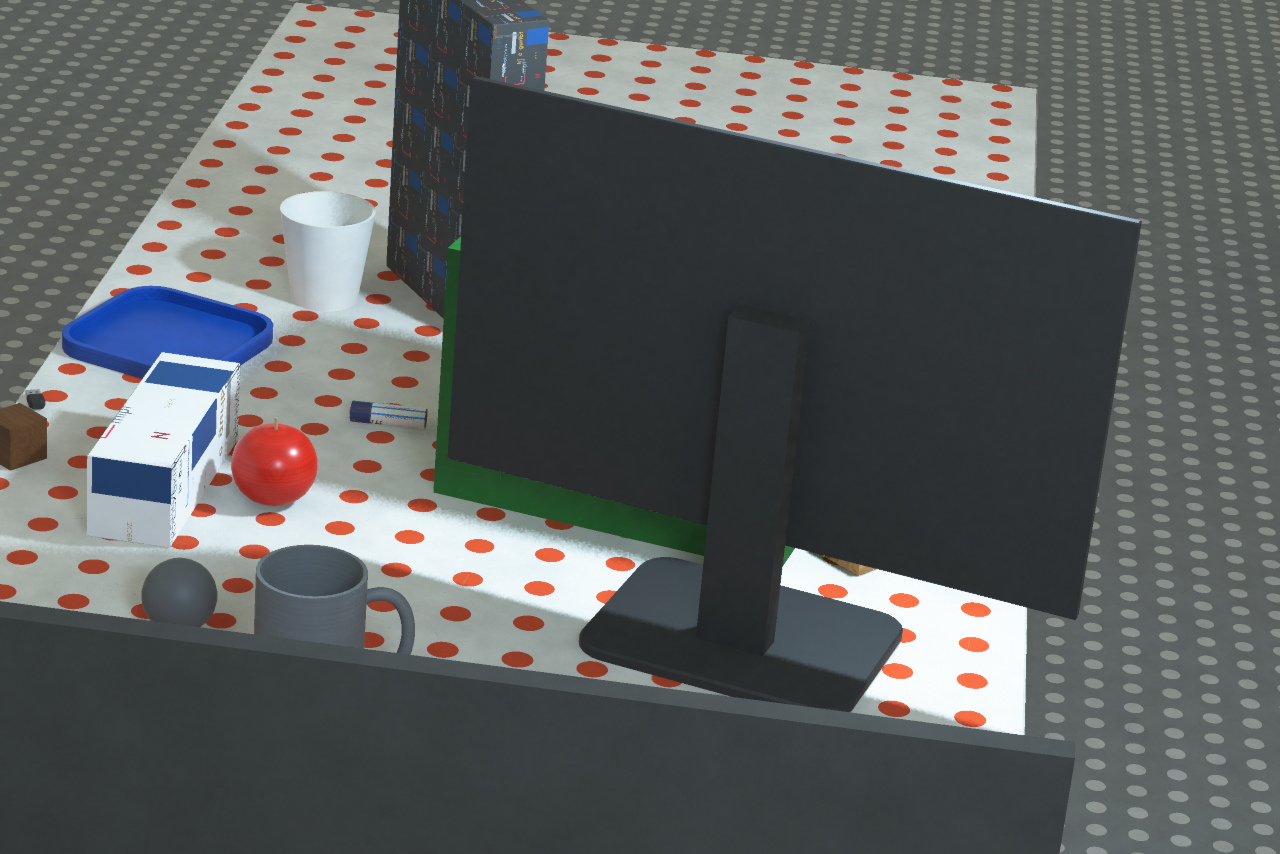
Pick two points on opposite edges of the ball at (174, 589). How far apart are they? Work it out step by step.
Real span ≈ 5.5 cm
Edges: (143, 586), (216, 595)
Span in pixels = √((216 - 143)² + (595 - 586)²) = 74 px
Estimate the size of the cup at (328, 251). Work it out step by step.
Real span ≈ 11.8 cm
Edges: (328, 191), (328, 311)
Span in pixels = 311 - 191 = 120 px
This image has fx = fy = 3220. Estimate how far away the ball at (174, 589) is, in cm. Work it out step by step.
Distance from the camera = focal length · real span / span in pixels = 3220 · 5.5 / 74 = 239.3 cm
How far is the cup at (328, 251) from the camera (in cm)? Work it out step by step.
Distance from the camera = focal length · real span / span in pixels = 3220 · 11.8 / 120 = 316.6 cm
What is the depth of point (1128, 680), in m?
4.183
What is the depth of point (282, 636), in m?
2.273
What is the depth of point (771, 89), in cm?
362.2
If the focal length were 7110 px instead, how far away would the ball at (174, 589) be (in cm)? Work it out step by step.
Distance from the camera = focal length · real span / span in pixels = 7110 · 5.5 / 74 = 528.4 cm
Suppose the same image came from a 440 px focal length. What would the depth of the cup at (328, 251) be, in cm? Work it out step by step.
Distance from the camera = focal length · real span / span in pixels = 440 · 11.8 / 120 = 43.3 cm
